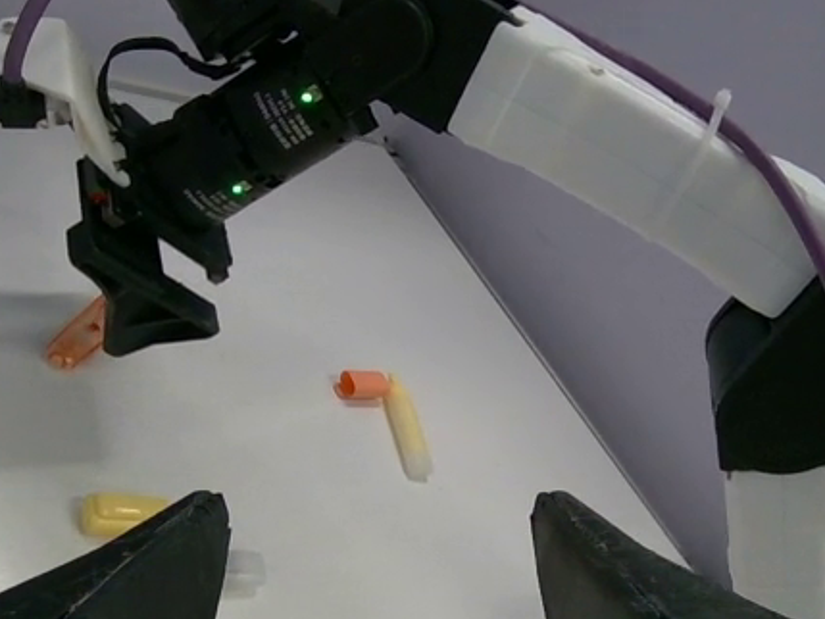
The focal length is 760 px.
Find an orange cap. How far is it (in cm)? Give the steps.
Position in the image: (356, 383)
Opposite edges: (335, 384), (389, 384)
Apparent size = 389 - 335 = 54 px
Physical size ~ 4.6 cm
Depth = focal length * physical size / apparent size = 760 * 4.6 / 54 = 64.7 cm
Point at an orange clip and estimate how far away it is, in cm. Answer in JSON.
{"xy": [79, 343], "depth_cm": 46.5}
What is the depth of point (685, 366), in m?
0.826
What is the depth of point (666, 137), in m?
0.318
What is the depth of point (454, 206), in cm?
98.7
